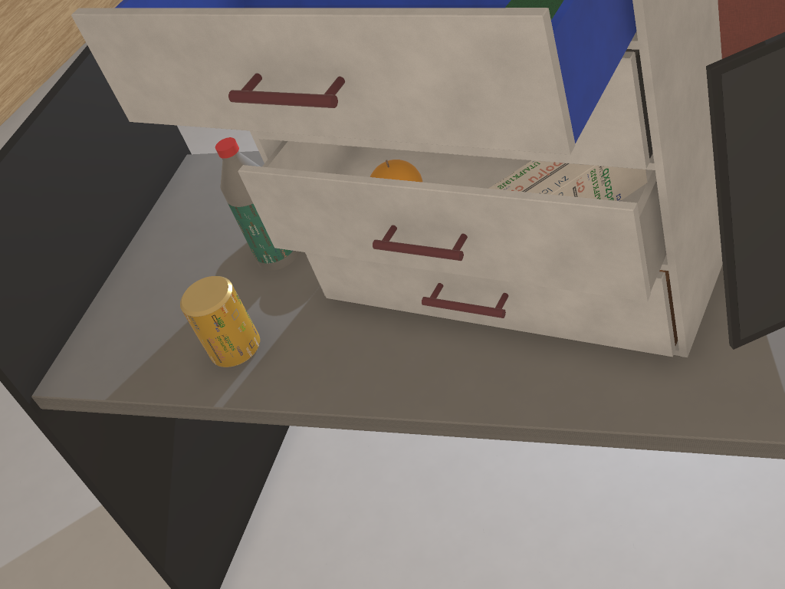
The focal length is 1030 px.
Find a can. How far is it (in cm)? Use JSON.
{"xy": [220, 321], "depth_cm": 134.3}
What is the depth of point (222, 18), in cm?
89.4
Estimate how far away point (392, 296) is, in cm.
135.8
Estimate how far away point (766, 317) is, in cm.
108.0
